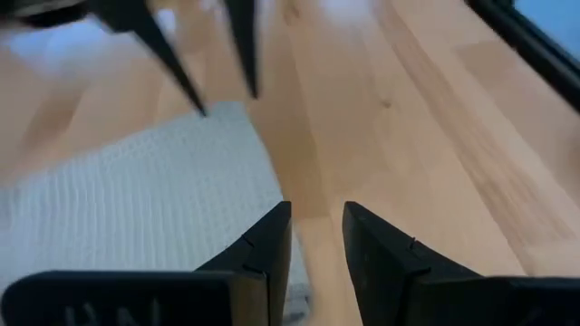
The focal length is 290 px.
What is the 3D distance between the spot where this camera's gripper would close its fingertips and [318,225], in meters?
0.084

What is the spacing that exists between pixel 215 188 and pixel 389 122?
14.4 cm

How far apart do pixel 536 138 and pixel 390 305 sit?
20.6 centimetres

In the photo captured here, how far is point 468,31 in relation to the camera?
0.927 ft

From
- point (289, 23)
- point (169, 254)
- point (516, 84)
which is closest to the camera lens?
point (169, 254)

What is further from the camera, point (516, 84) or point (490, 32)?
point (490, 32)

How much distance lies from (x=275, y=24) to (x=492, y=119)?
0.818 ft

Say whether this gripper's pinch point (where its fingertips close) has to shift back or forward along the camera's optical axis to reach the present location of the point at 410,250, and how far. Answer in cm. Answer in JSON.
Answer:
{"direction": "back", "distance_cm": 4.3}

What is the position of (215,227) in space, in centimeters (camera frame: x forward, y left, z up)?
(20.0, 5.3, -4.2)

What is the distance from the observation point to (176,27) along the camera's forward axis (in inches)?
14.98

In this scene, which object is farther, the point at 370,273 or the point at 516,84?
the point at 516,84

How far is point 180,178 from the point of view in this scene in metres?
0.231

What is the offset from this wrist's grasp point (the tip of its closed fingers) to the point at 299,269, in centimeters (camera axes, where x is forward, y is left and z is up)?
(6.4, 0.6, -4.2)

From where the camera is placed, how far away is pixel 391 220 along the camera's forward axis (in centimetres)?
18.5

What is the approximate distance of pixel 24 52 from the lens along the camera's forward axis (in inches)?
16.30

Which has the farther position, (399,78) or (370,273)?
(399,78)

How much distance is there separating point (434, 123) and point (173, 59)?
0.189 metres

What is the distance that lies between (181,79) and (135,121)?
13.7 cm

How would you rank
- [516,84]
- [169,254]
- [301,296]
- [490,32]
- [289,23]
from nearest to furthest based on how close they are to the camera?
[301,296] < [169,254] < [516,84] < [490,32] < [289,23]

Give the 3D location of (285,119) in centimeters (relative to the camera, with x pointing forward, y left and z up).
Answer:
(25.2, 0.6, 4.0)

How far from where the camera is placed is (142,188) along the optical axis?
231mm

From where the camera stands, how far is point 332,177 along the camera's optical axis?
0.691 ft

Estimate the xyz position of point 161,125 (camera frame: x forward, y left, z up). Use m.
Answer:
(0.273, 0.122, 0.038)

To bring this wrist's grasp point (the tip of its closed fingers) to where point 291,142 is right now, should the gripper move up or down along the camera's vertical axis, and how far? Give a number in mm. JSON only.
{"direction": "up", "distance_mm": 37}

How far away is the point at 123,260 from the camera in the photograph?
0.196 meters

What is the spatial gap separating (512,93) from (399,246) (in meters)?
0.233

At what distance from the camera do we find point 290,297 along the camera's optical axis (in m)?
0.165
